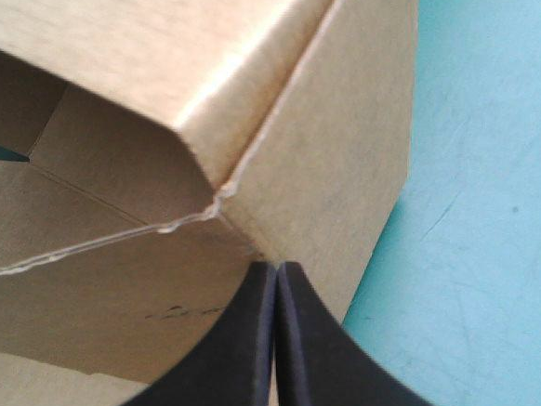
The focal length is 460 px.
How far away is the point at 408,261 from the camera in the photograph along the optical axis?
27.6 centimetres

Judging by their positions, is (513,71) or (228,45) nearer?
(228,45)

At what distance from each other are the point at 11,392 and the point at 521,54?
40.0 cm

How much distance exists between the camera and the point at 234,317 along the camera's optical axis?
9.1cm

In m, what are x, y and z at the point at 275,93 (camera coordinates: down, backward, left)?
(-0.024, -0.100, -0.001)

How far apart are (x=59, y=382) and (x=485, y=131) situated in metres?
0.311

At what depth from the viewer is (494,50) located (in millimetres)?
321

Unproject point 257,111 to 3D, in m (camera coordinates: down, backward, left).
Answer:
(-0.020, -0.097, 0.003)

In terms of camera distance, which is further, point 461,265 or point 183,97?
point 461,265

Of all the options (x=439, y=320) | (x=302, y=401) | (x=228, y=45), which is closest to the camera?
(x=302, y=401)

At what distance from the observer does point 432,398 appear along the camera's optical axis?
0.804ft

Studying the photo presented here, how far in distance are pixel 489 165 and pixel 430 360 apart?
12.5cm

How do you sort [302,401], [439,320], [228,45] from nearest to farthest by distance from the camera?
[302,401], [228,45], [439,320]

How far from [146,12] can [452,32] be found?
29.9cm

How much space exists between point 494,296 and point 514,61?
0.165m

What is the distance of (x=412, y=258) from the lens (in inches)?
10.89

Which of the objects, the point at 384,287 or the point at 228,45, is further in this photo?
the point at 384,287

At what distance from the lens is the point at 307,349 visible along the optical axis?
8.1 cm

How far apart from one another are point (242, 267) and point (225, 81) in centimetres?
5.2

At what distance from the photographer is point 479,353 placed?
249 mm

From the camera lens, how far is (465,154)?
0.297 m

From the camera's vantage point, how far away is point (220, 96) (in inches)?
3.40

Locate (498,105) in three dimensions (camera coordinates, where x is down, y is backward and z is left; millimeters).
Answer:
(-65, -305, -152)
